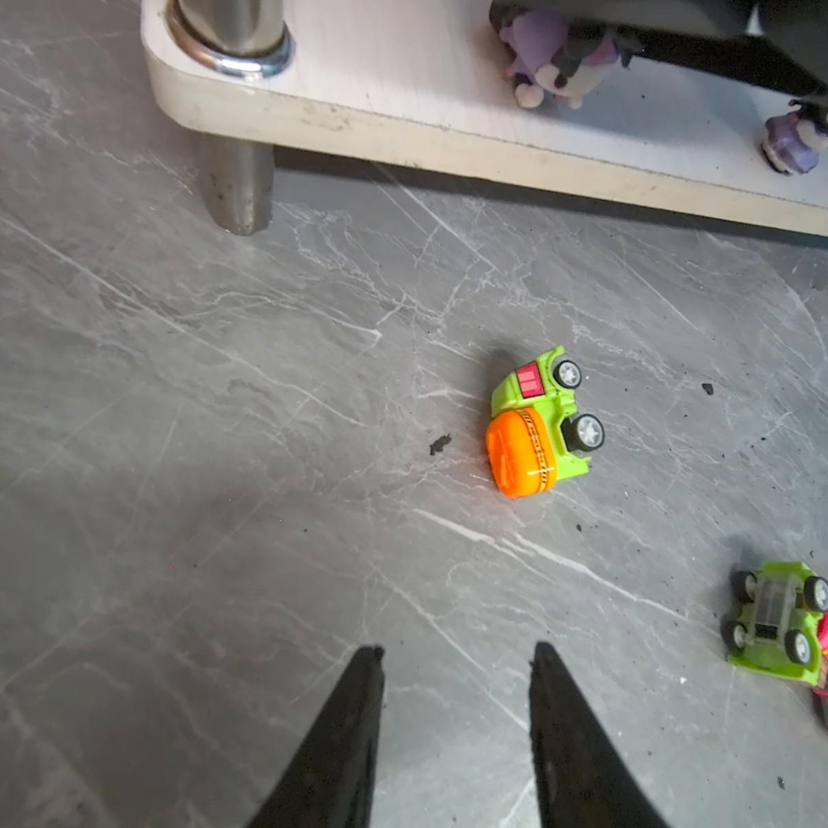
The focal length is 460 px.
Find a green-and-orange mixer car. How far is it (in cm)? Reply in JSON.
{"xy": [539, 429], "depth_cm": 16.7}
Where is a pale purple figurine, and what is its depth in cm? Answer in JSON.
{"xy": [566, 53], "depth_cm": 14.0}
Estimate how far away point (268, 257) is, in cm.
17.9
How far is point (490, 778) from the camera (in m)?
0.15
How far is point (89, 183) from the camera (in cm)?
16.3
